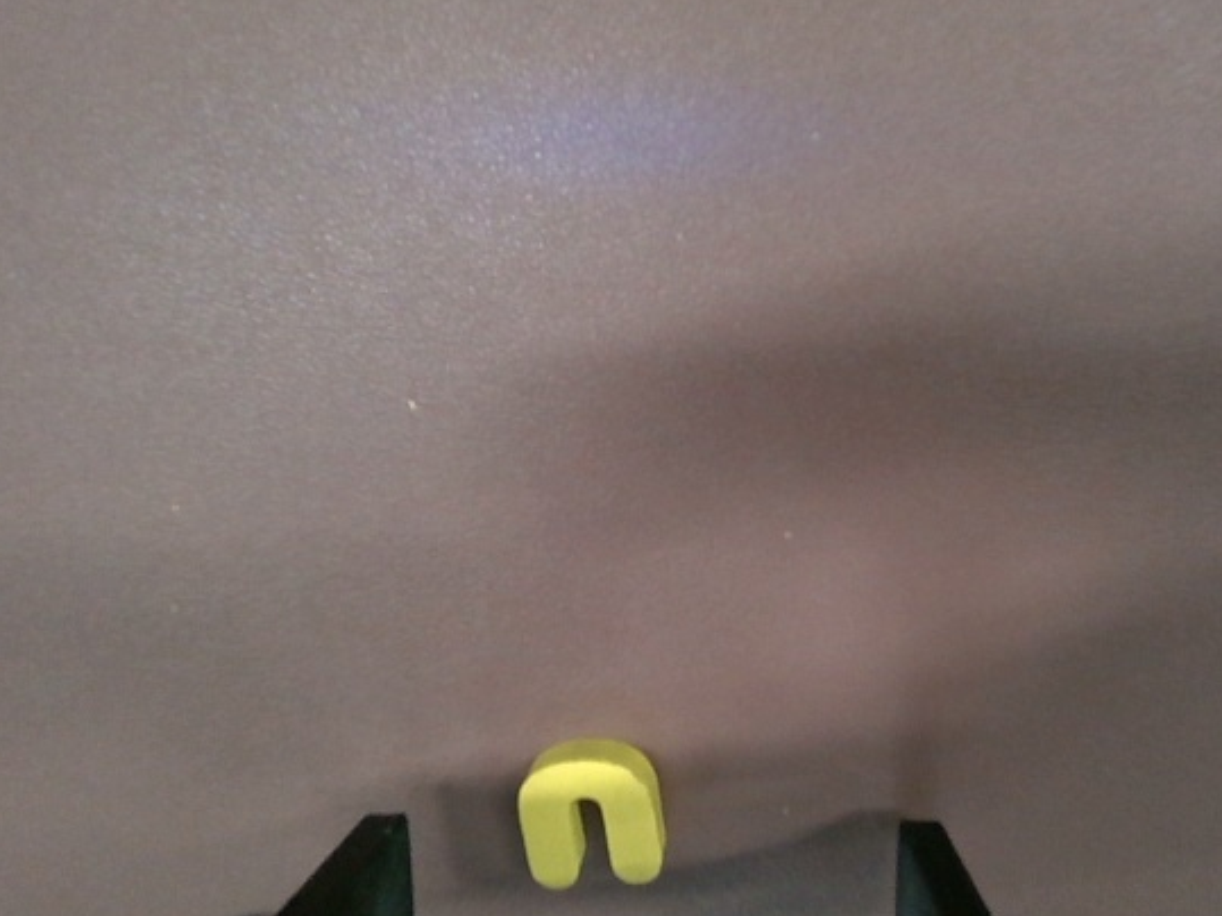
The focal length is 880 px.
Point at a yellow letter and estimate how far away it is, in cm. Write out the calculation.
Pixel: (606, 772)
Endpoints: (520, 817), (660, 808)
Size in pixels = √((660 - 520)² + (817 - 808)²) = 140 px
True size ≈ 2.4 cm
Depth = focal length × true size / size in pixels = 880 × 2.4 / 140 = 15.1 cm
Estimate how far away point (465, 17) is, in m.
0.12
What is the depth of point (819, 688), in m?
0.15
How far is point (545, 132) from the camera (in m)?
0.13
